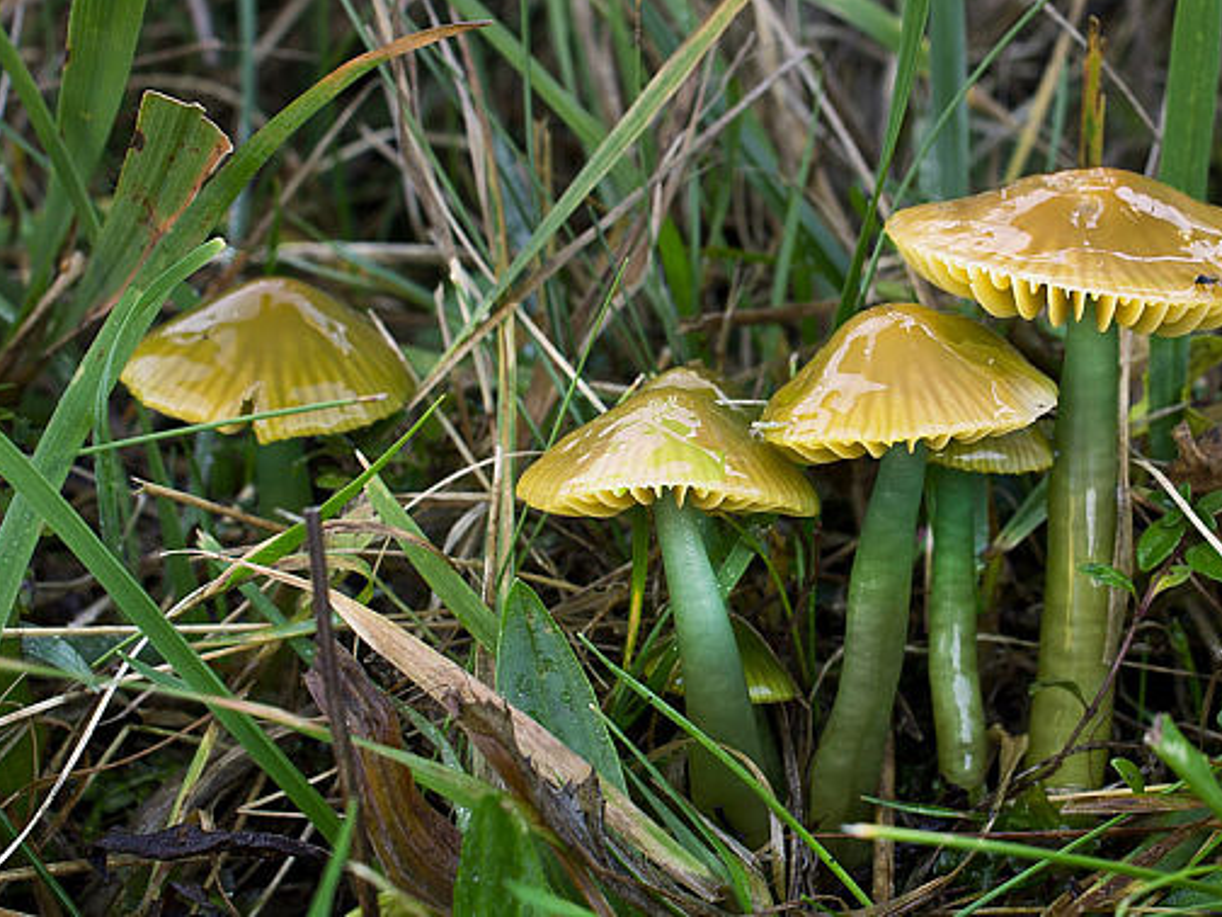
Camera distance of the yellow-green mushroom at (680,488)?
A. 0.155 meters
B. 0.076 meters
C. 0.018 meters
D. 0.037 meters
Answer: A.
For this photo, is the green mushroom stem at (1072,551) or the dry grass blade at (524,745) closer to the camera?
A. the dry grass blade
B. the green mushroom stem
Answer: A.
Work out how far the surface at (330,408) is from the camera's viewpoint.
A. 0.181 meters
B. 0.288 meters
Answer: A.
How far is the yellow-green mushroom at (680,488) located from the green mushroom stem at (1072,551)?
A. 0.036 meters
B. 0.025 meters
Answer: A.
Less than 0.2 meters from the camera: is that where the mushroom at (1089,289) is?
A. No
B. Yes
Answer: B.
